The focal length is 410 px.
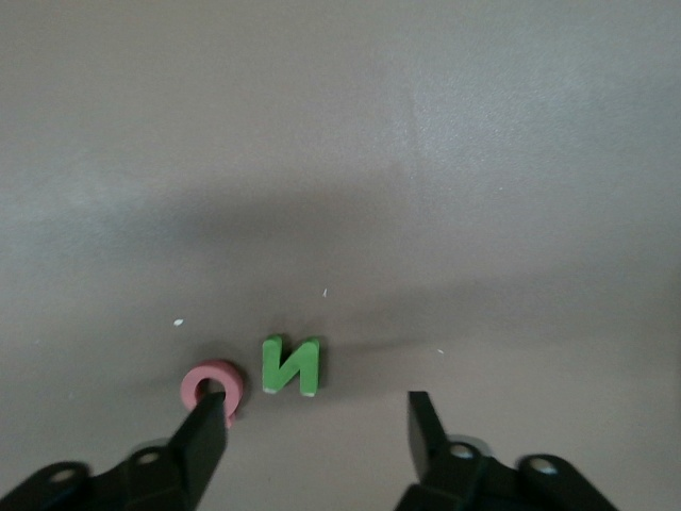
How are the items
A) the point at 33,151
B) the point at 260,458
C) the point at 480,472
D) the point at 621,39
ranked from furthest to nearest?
the point at 260,458 → the point at 33,151 → the point at 621,39 → the point at 480,472

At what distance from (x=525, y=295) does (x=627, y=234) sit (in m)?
0.058

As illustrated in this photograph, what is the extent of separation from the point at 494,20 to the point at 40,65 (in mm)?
220

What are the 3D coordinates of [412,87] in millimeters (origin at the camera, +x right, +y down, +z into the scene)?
(33, -81, 196)

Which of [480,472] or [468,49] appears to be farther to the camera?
[468,49]

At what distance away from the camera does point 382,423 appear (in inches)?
9.09

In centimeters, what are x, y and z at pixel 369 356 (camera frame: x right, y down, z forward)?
(1.4, 5.4, 22.4)

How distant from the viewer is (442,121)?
198 mm

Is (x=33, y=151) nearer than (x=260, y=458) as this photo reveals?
Yes

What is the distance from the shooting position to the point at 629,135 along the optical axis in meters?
0.195

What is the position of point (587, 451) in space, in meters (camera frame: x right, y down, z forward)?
(0.137, 0.109, 0.228)

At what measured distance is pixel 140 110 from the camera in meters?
0.204

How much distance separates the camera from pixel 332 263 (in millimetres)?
215

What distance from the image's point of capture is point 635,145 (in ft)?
0.642

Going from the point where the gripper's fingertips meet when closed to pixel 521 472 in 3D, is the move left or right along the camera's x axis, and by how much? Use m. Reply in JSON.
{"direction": "right", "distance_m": 0.055}

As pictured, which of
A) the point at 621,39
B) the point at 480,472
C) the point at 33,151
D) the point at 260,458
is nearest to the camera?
the point at 480,472

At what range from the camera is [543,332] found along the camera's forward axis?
0.216 m

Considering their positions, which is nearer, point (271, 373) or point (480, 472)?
point (480, 472)

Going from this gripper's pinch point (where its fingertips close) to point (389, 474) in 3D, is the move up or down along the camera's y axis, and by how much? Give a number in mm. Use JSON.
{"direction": "down", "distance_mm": 66}

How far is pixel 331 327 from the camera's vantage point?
221mm

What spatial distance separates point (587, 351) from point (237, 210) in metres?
0.199

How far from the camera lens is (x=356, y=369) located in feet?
0.740

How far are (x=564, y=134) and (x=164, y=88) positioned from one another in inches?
7.71

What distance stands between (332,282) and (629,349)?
0.528 ft

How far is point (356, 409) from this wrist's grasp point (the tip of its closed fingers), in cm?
7.3

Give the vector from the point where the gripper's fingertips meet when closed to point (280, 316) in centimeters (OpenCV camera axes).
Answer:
(-2.3, -2.8, 5.8)
